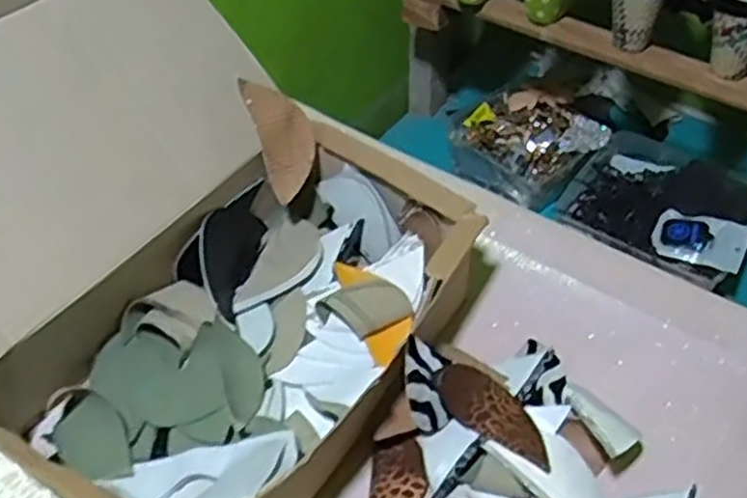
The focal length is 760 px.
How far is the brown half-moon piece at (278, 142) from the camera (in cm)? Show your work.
Opposite edges: (249, 80), (288, 205)
Actual size ≈ 11.5 cm
Size in pixels = √((288 − 249)² + (205 − 80)²) = 131 px
Depth = focal length × actual size / size in pixels = 760 × 11.5 / 131 = 66.7 cm
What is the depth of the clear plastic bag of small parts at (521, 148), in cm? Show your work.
Opposite edges: (581, 112), (501, 193)
Actual size ≈ 14.6 cm
Size in pixels = √((581 − 501)² + (193 − 112)²) = 114 px
Depth = focal length × actual size / size in pixels = 760 × 14.6 / 114 = 97.3 cm
